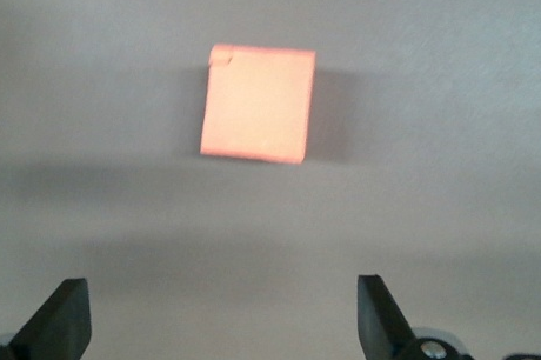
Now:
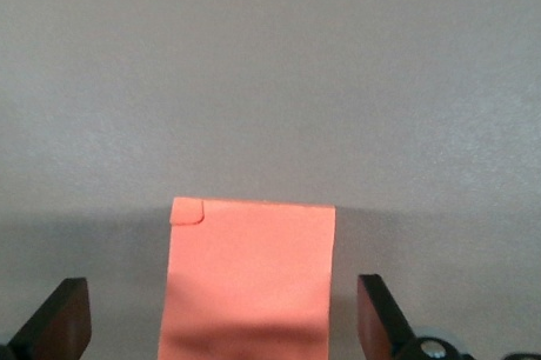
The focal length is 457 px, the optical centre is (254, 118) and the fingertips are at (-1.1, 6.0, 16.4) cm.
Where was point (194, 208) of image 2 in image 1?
[226, 52]
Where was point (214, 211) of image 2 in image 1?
[239, 54]
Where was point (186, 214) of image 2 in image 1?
[220, 56]
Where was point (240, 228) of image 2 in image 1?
[254, 67]
